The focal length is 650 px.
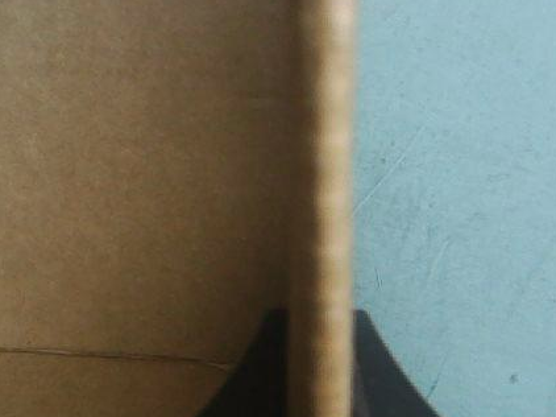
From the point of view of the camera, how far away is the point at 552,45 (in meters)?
0.319

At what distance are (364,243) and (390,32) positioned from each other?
0.106 m

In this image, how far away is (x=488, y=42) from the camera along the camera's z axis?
31.9 centimetres

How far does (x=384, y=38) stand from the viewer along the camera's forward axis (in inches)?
12.57

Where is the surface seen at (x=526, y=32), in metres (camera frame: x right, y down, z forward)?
(0.124, -0.088, 0.319)

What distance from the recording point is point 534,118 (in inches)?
12.39

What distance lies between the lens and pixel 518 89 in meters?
0.316

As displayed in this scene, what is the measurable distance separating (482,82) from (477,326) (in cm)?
11.8

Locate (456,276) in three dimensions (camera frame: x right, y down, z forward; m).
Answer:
(0.085, 0.032, 0.306)

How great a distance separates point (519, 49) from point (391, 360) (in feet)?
0.869

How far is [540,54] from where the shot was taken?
1.044 ft

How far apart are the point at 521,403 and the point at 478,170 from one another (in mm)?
109

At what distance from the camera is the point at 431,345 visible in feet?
0.993

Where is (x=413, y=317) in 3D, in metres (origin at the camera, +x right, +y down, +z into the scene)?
(0.063, 0.051, 0.304)

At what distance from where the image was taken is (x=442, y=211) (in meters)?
0.310

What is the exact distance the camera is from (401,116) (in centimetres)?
31.5
